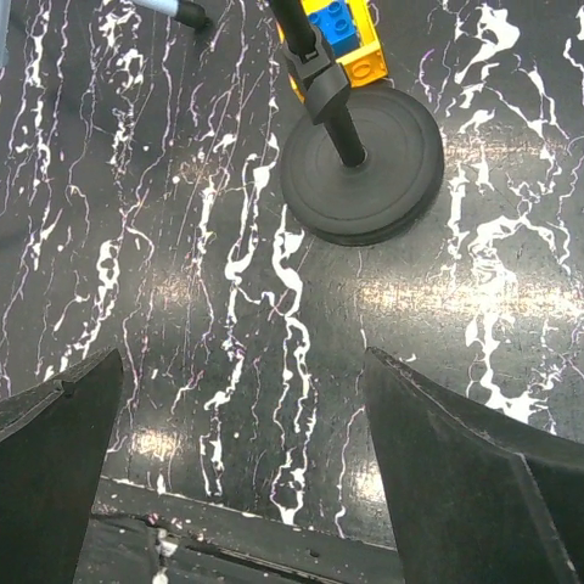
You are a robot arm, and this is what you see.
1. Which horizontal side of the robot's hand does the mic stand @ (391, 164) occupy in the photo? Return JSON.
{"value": "right"}
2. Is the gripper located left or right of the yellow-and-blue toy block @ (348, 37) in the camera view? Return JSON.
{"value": "left"}
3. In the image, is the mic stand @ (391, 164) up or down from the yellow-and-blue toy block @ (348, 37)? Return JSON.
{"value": "down"}
